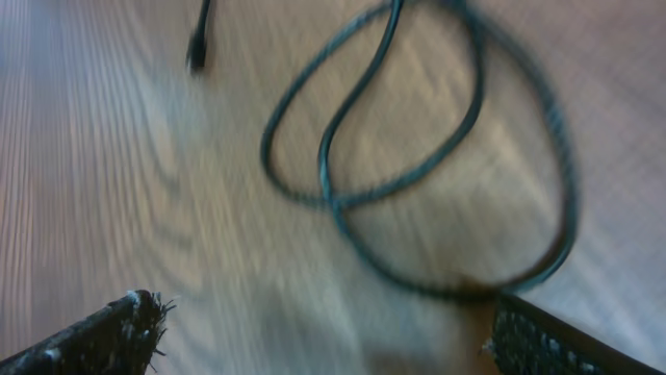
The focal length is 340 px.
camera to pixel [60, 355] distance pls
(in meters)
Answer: 0.061 meters
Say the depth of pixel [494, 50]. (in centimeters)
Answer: 15.5 centimeters
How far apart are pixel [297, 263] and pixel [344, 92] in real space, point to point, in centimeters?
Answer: 8.9 centimeters
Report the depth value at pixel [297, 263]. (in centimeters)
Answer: 15.7 centimeters
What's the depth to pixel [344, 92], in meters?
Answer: 0.176 meters
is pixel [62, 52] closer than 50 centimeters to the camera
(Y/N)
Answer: Y
